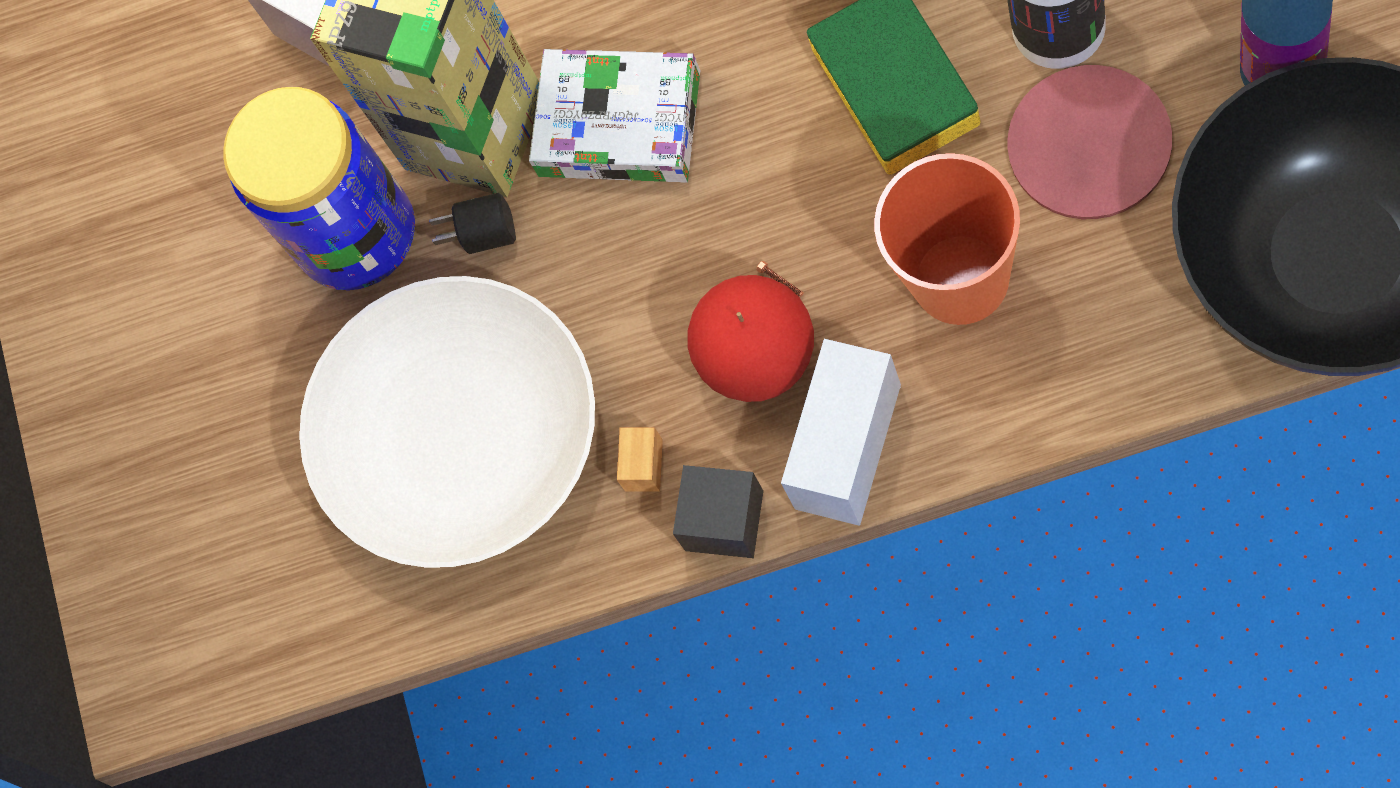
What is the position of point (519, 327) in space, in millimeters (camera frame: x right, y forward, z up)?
(-105, 1641, 39)

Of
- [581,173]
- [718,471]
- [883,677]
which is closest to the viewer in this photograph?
[718,471]

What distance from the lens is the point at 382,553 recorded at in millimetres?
1596

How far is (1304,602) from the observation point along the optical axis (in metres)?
2.412

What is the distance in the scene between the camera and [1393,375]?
96.74 inches

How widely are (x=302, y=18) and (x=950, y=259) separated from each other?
40.7 cm

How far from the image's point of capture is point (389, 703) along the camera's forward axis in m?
2.455

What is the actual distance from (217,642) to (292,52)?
37.1 cm

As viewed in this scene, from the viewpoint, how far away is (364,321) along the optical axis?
1644 millimetres

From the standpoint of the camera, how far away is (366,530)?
5.290 feet

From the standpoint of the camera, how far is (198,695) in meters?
1.627

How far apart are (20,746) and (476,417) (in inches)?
12.57

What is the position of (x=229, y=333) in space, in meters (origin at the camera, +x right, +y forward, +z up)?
(-0.282, 1.692, 0.036)

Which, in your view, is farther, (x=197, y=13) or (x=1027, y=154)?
(x=197, y=13)

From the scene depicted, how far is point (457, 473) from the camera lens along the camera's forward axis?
1636 mm

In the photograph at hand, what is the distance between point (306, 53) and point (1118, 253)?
1.686 ft

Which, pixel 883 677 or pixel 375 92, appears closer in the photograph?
pixel 375 92
